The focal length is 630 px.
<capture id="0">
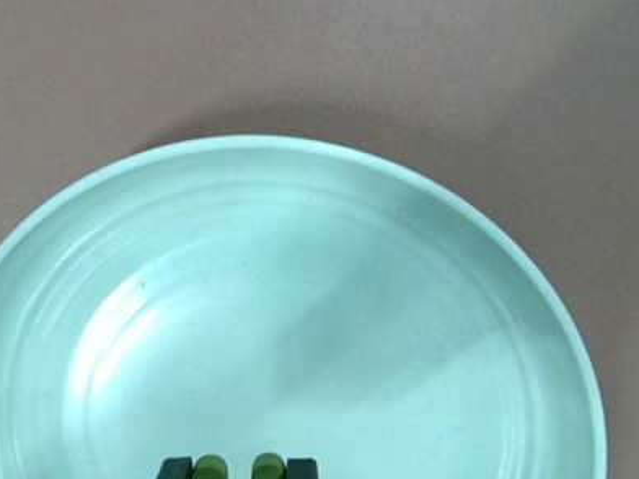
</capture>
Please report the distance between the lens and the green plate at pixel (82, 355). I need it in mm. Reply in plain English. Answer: The distance from the camera to the green plate at pixel (82, 355) comes out to 188 millimeters.
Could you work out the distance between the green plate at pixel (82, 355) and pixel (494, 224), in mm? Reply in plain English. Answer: The distance separating the green plate at pixel (82, 355) and pixel (494, 224) is roughly 129 millimeters.
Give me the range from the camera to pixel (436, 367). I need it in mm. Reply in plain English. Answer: In camera coordinates, pixel (436, 367) has a depth of 190 millimeters.
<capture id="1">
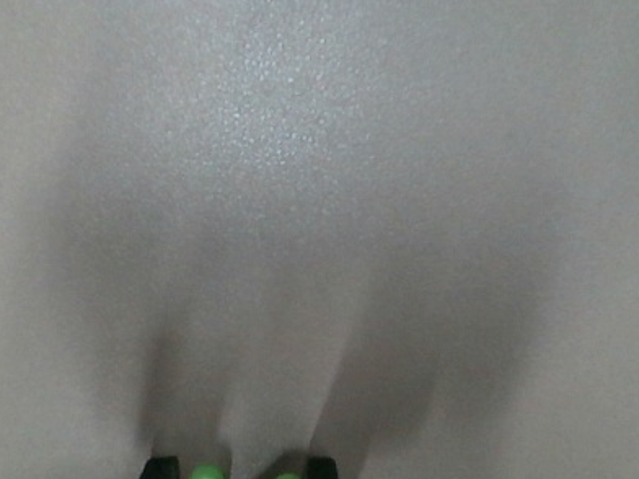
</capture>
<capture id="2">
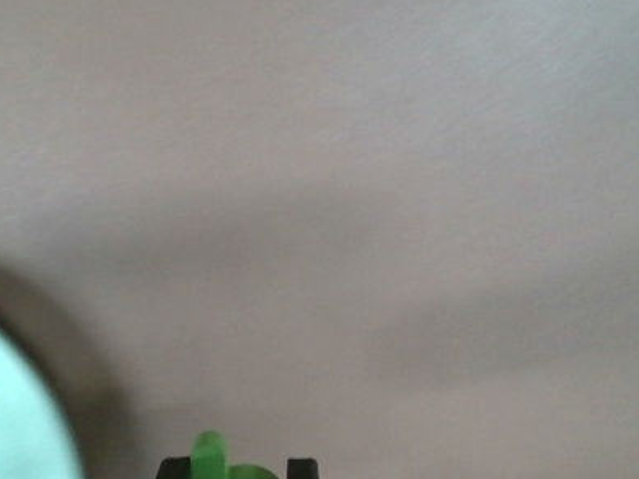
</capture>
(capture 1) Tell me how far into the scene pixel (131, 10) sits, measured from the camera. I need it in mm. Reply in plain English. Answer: From where the picture was taken, pixel (131, 10) is about 148 millimeters away.
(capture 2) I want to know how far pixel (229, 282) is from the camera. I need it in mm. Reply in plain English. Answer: Seen from the camera, pixel (229, 282) lies at a depth of 262 millimeters.
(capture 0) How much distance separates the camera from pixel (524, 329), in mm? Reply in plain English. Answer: Along the camera's viewing axis, pixel (524, 329) is 182 millimeters out.
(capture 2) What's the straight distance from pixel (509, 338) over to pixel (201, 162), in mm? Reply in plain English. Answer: Measured in 3D, the distance from pixel (509, 338) to pixel (201, 162) is 148 millimeters.
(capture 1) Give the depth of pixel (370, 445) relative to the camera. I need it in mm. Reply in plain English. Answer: Measured from the camera, pixel (370, 445) is 169 millimeters away.
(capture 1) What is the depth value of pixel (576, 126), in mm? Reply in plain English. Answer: From where the picture was taken, pixel (576, 126) is about 158 millimeters away.
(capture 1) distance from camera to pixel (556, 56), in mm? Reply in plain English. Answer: The distance between the lens and pixel (556, 56) is 155 millimeters.
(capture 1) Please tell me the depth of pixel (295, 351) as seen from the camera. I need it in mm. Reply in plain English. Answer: Pixel (295, 351) appears at a camera distance of 164 millimeters.
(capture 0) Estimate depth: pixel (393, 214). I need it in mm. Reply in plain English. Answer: From where the picture was taken, pixel (393, 214) is about 179 millimeters away.
